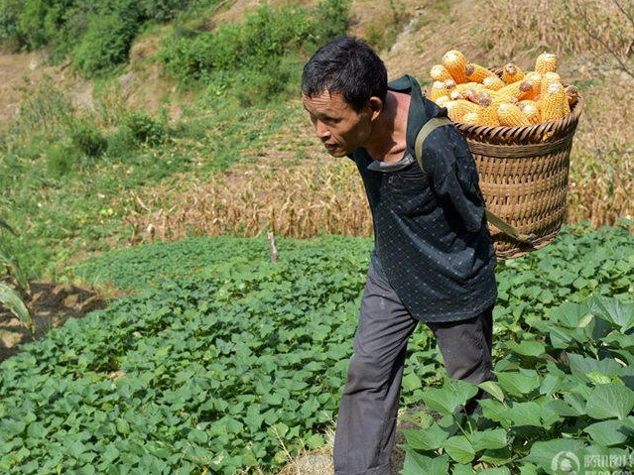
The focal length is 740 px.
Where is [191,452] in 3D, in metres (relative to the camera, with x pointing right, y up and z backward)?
(-0.60, -1.02, -3.51)

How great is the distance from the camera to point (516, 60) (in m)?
12.9

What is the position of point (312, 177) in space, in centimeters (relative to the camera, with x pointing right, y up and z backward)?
(-7, 85, -1038)

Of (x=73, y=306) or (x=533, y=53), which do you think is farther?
(x=533, y=53)

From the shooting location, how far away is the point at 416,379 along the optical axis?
369 centimetres

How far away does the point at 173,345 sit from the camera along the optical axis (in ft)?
15.8

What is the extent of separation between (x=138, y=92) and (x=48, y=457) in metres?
18.3

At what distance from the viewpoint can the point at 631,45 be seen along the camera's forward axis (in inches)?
436

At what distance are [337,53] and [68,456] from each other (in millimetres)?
2516

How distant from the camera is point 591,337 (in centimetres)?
236

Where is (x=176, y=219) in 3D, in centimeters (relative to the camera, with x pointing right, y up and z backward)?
(-191, 24, -997)

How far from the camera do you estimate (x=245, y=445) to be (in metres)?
3.59

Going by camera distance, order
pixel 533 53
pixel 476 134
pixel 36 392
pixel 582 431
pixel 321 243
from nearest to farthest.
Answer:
pixel 582 431 → pixel 476 134 → pixel 36 392 → pixel 321 243 → pixel 533 53

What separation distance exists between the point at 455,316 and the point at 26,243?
30.6ft

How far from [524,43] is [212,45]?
899cm

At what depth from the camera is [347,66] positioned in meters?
2.39

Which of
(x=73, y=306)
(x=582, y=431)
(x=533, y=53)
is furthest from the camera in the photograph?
(x=533, y=53)

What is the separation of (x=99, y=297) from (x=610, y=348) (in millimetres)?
5632

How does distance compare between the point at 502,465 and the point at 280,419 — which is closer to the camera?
the point at 502,465

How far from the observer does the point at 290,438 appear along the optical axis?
3642mm

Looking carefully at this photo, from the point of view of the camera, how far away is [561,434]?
2.08m

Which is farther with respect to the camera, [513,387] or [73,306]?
[73,306]

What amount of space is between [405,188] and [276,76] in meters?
14.2
